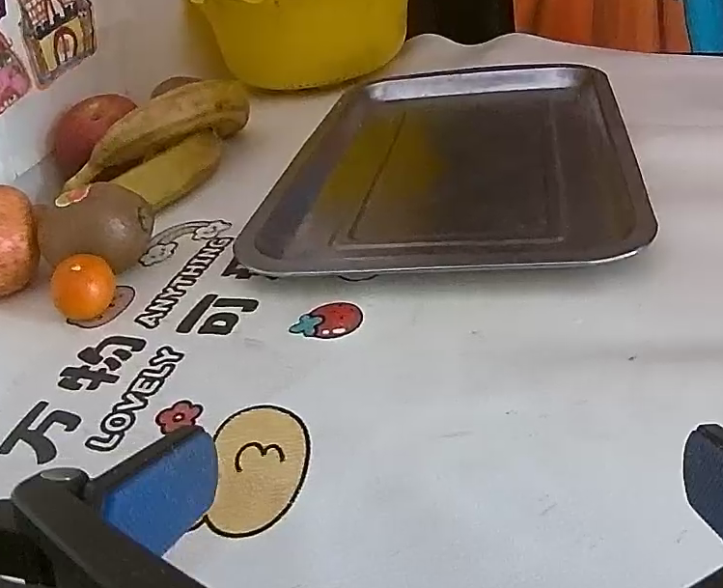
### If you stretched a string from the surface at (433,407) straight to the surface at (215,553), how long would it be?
approximately 9.6 cm

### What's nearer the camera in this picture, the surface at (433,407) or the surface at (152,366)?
the surface at (433,407)

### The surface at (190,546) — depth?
approximately 22.4 cm

